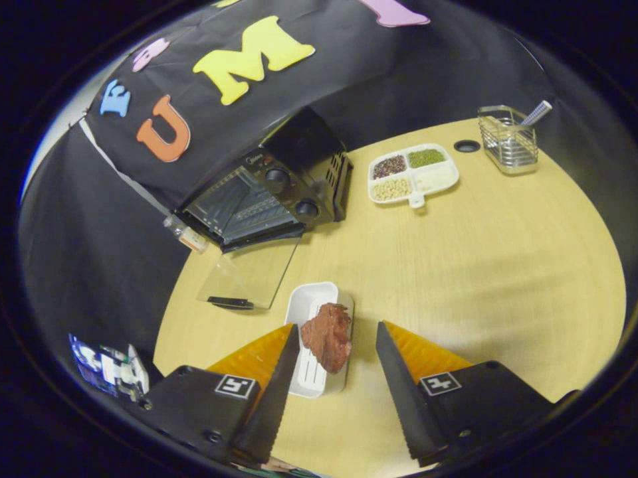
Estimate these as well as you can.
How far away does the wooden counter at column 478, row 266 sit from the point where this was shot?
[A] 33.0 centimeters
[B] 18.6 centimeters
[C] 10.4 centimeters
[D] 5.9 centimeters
B
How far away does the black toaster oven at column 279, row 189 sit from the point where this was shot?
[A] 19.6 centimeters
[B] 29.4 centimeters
B
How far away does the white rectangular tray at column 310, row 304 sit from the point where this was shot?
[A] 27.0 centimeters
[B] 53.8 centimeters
A
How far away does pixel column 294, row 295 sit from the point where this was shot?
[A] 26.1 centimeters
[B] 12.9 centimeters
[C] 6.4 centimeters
A
